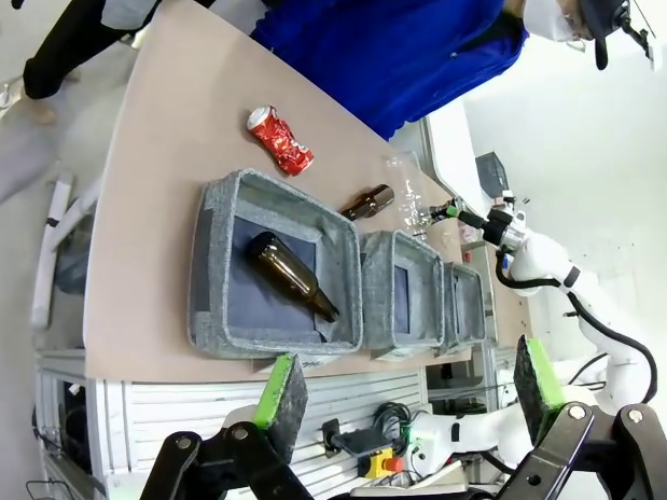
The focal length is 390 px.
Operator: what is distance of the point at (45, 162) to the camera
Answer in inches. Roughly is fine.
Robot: about 41 in
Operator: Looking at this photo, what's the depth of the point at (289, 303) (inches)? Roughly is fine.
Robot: about 24 in
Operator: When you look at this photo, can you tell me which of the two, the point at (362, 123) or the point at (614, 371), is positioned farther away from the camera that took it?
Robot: the point at (362, 123)
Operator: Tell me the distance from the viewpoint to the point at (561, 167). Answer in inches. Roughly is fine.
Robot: about 118 in
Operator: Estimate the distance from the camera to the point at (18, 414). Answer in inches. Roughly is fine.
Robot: about 32 in
